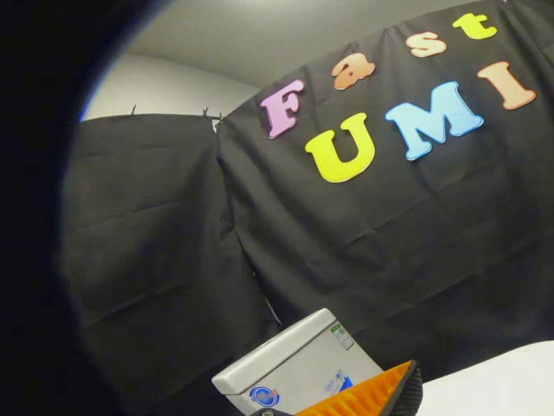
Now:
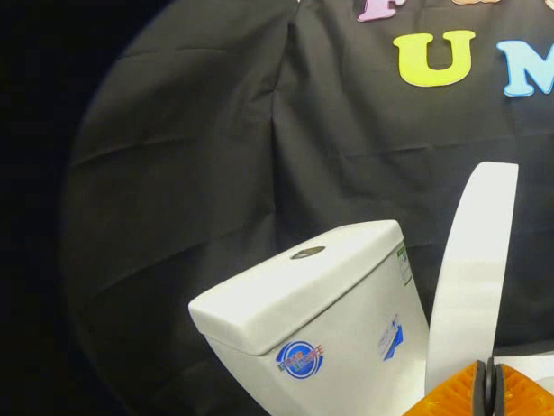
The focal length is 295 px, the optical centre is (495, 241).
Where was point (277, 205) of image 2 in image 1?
[278, 315]
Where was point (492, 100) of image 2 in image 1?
[402, 169]
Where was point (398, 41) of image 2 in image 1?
[309, 147]
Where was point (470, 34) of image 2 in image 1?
[362, 116]
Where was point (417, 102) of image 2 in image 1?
[345, 196]
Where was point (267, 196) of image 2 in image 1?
[266, 308]
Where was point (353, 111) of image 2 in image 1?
[300, 220]
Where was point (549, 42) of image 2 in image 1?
[428, 92]
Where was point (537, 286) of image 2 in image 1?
[514, 312]
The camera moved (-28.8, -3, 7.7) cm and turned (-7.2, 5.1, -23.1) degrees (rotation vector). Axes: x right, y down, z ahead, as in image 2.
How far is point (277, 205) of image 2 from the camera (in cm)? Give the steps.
Match in image 1: (278, 315)
Lens distortion: too large to triangulate
Estimated depth ≈ 83.2 cm
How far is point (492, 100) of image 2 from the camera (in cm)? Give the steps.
Match in image 1: (402, 169)
Lens distortion: too large to triangulate
Estimated depth ≈ 100.1 cm
